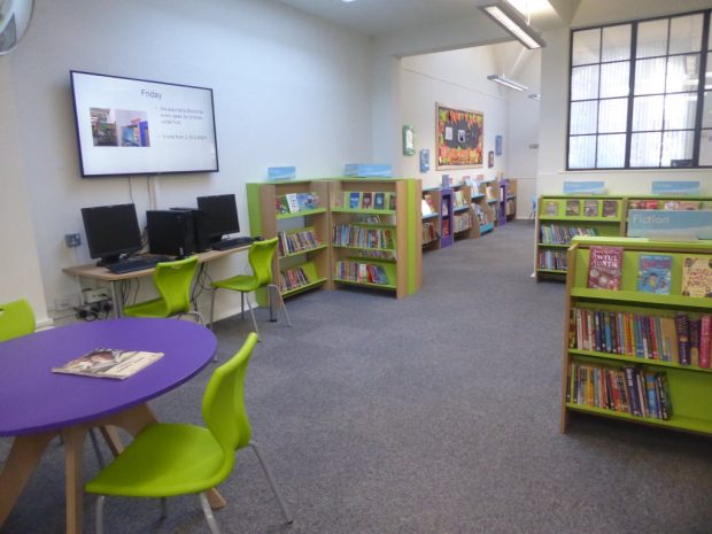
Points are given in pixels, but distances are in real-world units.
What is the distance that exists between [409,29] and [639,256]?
5323 millimetres

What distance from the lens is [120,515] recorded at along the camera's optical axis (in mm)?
2256

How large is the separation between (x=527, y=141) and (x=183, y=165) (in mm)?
9928

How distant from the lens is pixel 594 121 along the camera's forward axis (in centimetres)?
639

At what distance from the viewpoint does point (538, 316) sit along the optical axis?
4.98 m

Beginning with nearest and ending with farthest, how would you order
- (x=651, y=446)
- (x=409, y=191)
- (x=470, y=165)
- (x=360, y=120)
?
(x=651, y=446) → (x=409, y=191) → (x=360, y=120) → (x=470, y=165)

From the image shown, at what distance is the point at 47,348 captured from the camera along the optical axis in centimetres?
213

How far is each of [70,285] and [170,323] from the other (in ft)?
6.38

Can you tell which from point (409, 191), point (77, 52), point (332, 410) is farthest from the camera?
point (409, 191)

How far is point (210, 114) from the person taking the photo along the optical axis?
15.7 ft

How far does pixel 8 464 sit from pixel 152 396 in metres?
0.89

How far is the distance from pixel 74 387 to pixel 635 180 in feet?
20.5

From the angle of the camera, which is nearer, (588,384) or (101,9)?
(588,384)

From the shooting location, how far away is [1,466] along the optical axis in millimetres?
2693

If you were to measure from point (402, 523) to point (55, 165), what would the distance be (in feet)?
11.3

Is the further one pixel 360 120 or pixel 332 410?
pixel 360 120

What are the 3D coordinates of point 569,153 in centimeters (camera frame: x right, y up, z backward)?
(278, 149, -652)

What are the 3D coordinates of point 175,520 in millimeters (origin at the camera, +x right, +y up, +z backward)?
(-801, -1124, -2207)

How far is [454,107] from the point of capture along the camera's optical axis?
379 inches

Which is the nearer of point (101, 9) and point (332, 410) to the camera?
point (332, 410)

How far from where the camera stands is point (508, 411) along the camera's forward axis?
122 inches

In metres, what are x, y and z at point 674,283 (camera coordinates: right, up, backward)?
(1.58, -0.08, -2.48)

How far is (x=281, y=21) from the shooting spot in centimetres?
557
